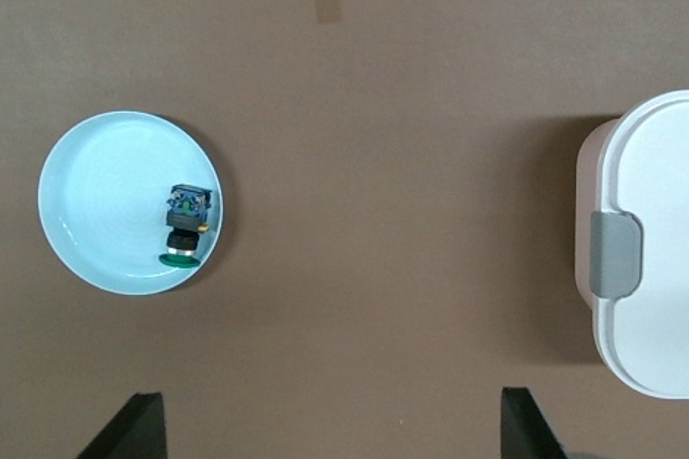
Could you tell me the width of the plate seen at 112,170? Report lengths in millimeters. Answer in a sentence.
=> The plate seen at 112,170 has a width of 183 millimeters.
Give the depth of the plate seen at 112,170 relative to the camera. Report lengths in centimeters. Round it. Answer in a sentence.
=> The depth of the plate seen at 112,170 is 57 centimeters.
